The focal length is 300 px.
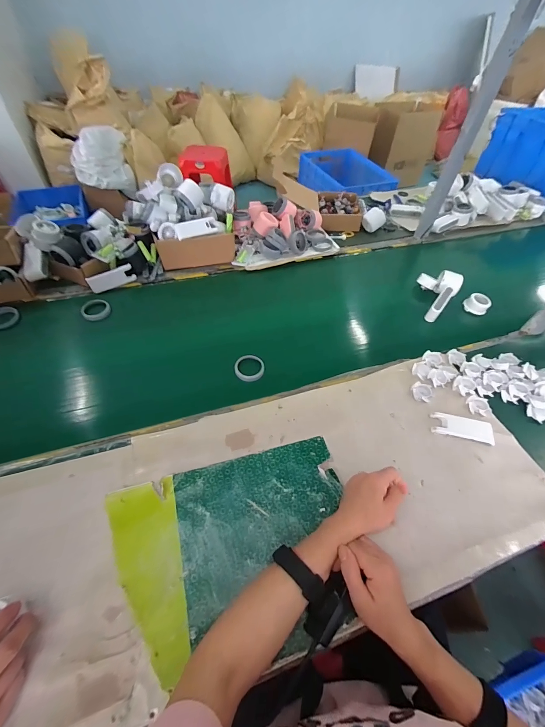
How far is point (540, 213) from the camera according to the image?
1041mm

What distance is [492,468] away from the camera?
499 mm

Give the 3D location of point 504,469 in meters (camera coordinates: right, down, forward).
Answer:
(0.382, 0.175, 0.497)

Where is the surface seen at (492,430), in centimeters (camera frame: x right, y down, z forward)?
(38.7, 11.8, 53.0)

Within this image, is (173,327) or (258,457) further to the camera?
(173,327)

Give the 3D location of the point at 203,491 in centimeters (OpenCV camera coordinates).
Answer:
(-10.4, 19.2, 45.2)

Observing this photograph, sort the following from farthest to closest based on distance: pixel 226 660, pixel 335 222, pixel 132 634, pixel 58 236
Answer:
pixel 335 222, pixel 58 236, pixel 132 634, pixel 226 660

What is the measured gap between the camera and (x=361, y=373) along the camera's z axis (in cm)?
60.4

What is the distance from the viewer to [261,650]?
313mm

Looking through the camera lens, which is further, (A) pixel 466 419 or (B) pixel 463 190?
(B) pixel 463 190

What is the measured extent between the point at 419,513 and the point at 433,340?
0.452 m

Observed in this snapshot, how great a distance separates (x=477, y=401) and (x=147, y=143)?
2.504 meters

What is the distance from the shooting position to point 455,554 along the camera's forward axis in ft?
1.394

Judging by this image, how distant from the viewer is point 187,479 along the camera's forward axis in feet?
1.511

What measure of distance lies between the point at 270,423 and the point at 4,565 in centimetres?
38.5

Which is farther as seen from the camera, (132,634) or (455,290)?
(455,290)

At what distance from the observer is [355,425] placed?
53.4 cm

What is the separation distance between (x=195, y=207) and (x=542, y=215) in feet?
3.892

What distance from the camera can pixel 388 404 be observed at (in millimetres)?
563

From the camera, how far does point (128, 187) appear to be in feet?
7.036

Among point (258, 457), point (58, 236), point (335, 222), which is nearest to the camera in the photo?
point (258, 457)

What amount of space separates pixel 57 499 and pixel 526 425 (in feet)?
2.510

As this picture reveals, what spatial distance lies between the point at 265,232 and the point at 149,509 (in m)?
0.708
